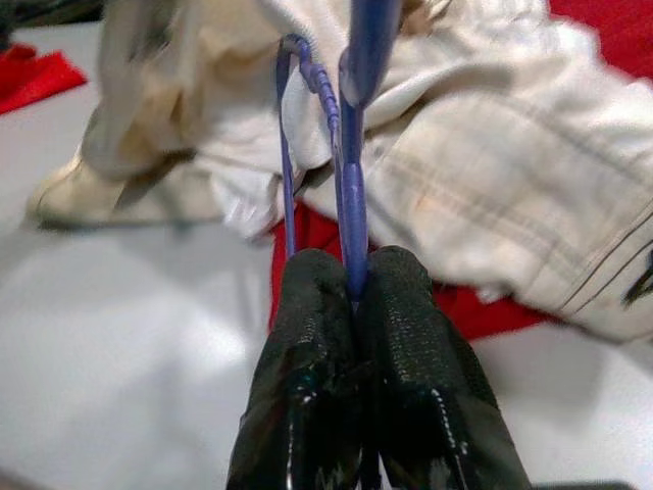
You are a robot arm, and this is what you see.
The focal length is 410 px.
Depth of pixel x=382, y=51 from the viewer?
2.4 inches
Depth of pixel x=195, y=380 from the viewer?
7.7 inches
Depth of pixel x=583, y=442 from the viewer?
5.4 inches
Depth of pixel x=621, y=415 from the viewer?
5.6 inches
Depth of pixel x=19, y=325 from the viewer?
9.1 inches
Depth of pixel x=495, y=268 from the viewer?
5.7 inches
